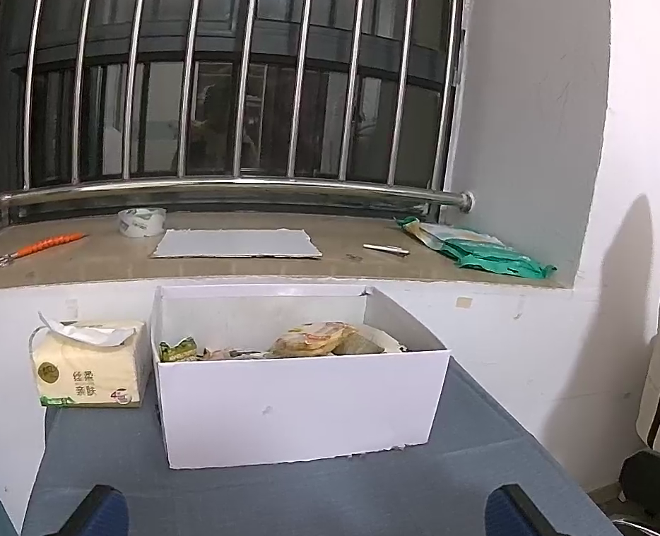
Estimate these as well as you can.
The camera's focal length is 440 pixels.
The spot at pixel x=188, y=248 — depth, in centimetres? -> 69.7 centimetres
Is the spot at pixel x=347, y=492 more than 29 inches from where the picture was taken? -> No
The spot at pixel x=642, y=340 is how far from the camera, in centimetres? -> 90.9 centimetres
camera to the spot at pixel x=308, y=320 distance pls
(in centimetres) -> 57.8 centimetres
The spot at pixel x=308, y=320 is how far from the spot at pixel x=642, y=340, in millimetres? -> 910 millimetres
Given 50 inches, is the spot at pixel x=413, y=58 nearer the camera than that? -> Yes
